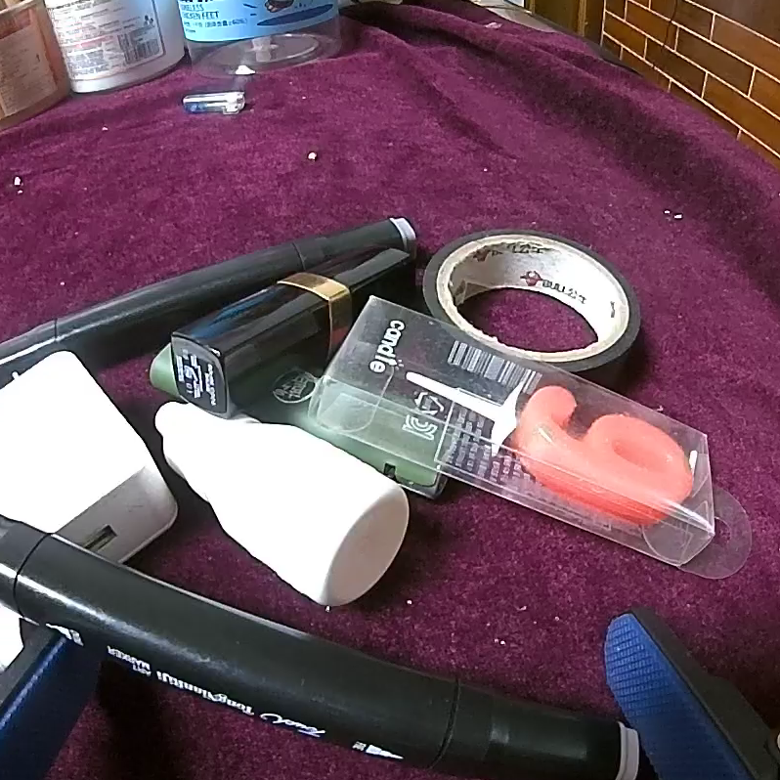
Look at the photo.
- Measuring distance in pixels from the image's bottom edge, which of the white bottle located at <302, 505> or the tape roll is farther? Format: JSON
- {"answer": "the tape roll"}
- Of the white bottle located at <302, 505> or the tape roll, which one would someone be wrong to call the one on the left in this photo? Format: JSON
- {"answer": "the tape roll"}
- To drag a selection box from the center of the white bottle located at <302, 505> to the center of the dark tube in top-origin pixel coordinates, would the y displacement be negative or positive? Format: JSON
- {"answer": "negative"}
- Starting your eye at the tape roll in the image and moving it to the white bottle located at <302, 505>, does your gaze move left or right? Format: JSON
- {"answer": "left"}
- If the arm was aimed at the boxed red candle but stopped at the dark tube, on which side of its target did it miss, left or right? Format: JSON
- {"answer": "left"}
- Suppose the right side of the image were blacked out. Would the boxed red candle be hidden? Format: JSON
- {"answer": "yes"}
